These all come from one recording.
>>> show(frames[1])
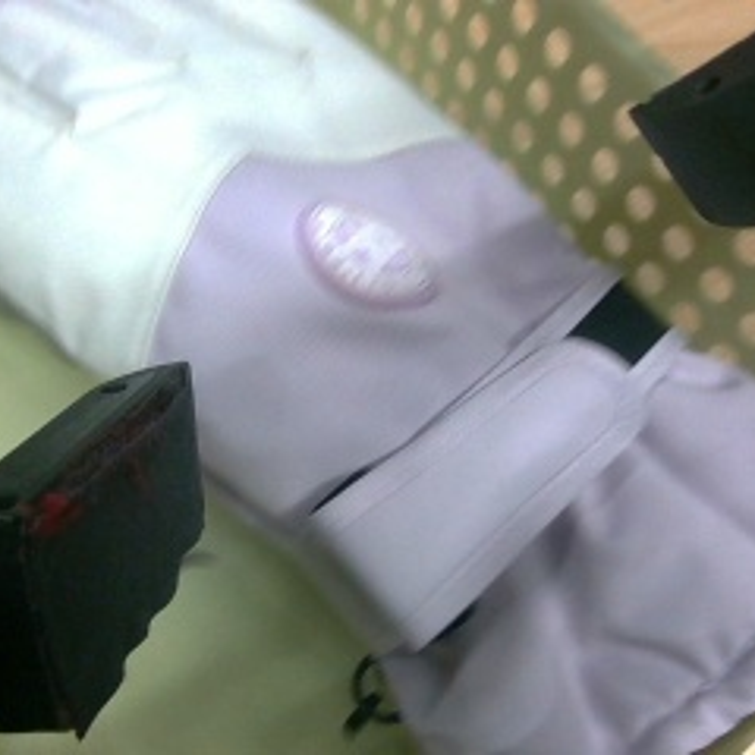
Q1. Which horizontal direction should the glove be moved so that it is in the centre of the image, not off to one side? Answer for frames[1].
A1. Right.

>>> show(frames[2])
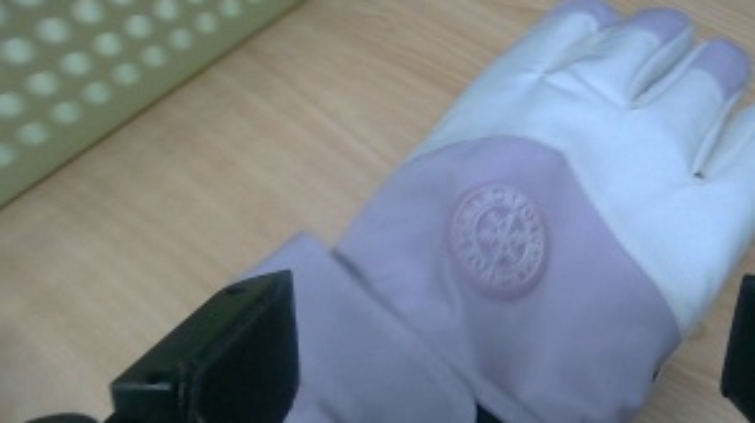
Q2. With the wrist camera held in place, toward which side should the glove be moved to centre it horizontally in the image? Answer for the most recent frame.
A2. Left.

